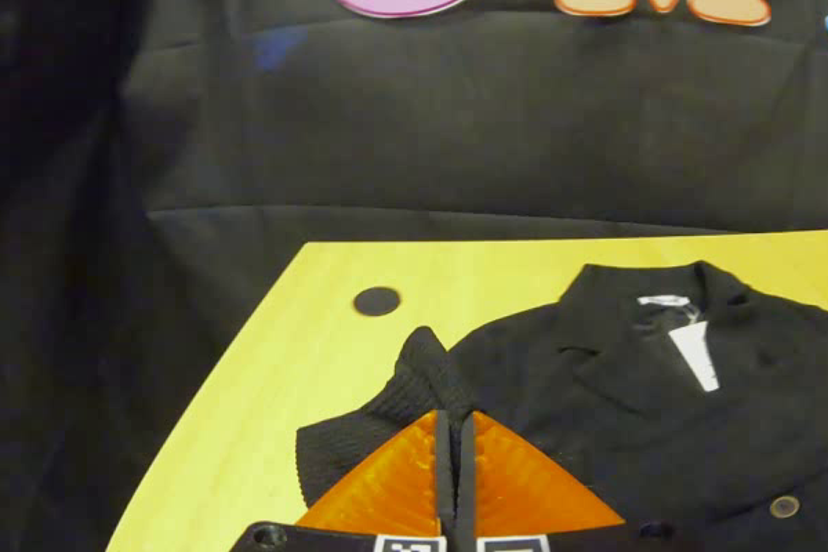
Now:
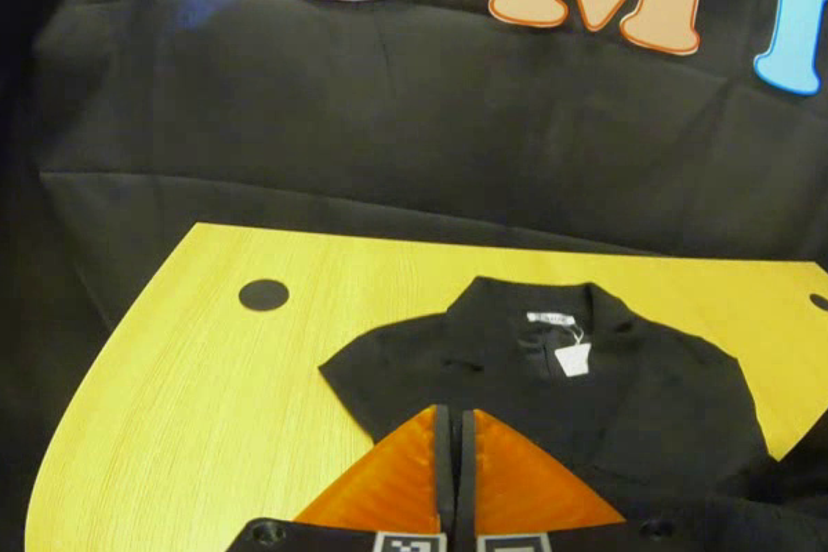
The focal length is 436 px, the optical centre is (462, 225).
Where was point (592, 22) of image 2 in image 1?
[661, 5]
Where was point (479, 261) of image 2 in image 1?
[587, 251]
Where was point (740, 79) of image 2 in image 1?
[817, 43]
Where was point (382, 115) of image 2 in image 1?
[476, 121]
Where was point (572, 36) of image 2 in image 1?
[644, 21]
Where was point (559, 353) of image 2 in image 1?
[674, 333]
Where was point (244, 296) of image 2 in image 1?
[357, 303]
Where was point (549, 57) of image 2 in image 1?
[627, 45]
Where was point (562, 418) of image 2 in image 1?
[680, 397]
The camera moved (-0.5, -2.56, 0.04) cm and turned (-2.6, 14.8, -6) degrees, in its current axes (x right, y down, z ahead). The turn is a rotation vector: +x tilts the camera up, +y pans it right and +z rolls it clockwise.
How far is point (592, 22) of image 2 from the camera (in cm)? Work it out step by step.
Same point in image 1: (661, 5)
Lens distortion: too large to triangulate
Depth ≈ 52.3 cm
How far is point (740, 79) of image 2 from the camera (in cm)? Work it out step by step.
Same point in image 1: (817, 43)
Lens distortion: too large to triangulate
Depth ≈ 55.7 cm
